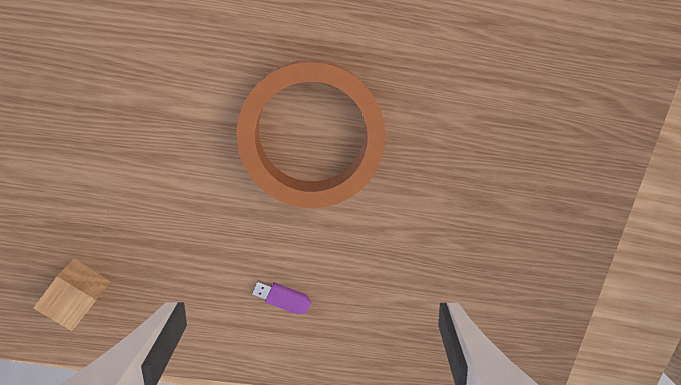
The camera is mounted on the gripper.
Operator: Quick one: the spot at 216,374 nearer the lens than the block near 71,294?
[a] No
[b] Yes
Robot: a
Operator: I'd like the distance from the camera to the USB stick near 282,297.
[a] 73.9 centimeters
[b] 137.2 centimeters
[c] 39.8 centimeters
Robot: c
Operator: How far away does the spot at 376,68 sit from the point where this was shot?
[a] 18.0 centimeters
[b] 35.2 centimeters
[c] 9.2 centimeters
Robot: b
Operator: Measure the USB stick near 282,297 to the block near 71,294, straight line.
[a] 28.0 centimeters
[b] 15.2 centimeters
Robot: b
Operator: camera to the spot at 109,173 distance pls
[a] 36.8 centimeters
[b] 64.7 centimeters
Robot: a
Operator: The spot at 109,173 is how far from the spot at 216,374?
[a] 12.4 centimeters
[b] 8.2 centimeters
[c] 18.9 centimeters
Robot: c
Operator: What's the distance between the spot at 376,68 and the spot at 572,46?
[a] 13.8 centimeters
[b] 29.5 centimeters
Robot: a
Operator: Depth of the spot at 393,269 from the viewer?
[a] 40.4 centimeters
[b] 21.2 centimeters
[c] 11.2 centimeters
Robot: a
